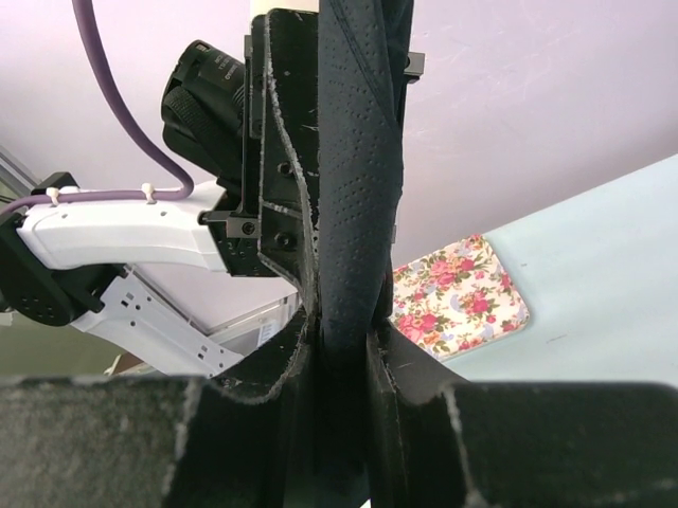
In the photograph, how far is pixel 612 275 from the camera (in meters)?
0.538

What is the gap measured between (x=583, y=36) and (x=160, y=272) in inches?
32.62

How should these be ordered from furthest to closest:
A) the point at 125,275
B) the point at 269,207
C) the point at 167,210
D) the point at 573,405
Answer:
the point at 125,275, the point at 167,210, the point at 269,207, the point at 573,405

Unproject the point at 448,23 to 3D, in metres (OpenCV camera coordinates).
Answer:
(0.144, -0.320, 0.563)

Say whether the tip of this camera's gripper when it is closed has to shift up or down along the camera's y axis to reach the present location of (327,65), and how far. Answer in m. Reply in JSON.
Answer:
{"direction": "up", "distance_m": 0.058}

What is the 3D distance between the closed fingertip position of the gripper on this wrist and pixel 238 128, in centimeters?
14.7

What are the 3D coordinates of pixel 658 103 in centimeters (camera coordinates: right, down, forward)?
(48.1, -23.5, 62.6)

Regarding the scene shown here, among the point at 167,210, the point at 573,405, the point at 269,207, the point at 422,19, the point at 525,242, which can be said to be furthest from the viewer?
the point at 525,242

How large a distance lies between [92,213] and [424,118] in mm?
484

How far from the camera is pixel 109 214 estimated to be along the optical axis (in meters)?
0.332

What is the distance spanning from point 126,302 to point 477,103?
21.73 inches

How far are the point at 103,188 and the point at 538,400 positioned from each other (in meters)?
0.822

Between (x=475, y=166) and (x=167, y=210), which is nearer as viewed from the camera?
(x=167, y=210)

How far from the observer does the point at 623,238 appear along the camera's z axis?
57.1 cm

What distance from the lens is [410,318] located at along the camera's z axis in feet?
2.150

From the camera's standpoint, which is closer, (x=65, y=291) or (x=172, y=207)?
(x=172, y=207)

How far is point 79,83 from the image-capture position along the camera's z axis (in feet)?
2.007

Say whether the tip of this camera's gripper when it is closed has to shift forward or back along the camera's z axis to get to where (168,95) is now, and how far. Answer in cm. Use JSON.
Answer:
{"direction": "forward", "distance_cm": 9.2}

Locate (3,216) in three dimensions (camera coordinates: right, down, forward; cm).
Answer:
(-28.6, -3.4, 34.4)

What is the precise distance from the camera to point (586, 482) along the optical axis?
29mm

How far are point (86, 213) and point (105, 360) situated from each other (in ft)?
3.016

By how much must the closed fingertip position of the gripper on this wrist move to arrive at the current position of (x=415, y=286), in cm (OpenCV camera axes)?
(12.3, 3.3, 55.1)

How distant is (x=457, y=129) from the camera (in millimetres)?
653

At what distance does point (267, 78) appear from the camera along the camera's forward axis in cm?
15.7

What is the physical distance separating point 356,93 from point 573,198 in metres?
0.696

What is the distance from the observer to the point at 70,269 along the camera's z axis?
0.390m

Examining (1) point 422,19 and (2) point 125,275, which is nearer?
(2) point 125,275
